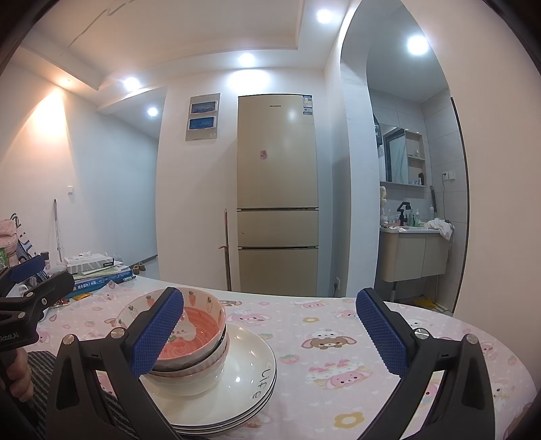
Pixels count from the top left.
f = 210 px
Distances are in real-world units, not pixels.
[request] I want to know how far the point at [133, 223] is from the point at [429, 280].
[reply] Best guess: 4.27 m.
[request] how far away is the point at [133, 223] from the camera in this shot
[reply] 2.93 m from the camera.
[request] How far from the camera would you say the point at [429, 280] is?
[reply] 1.76 m or so.
[request] I want to know how far the point at [208, 199] is from the point at [375, 182].
[reply] Around 1.39 m.
[request] What's the camera depth reading for the point at [426, 303]?
[reply] Close to 1.65 m.
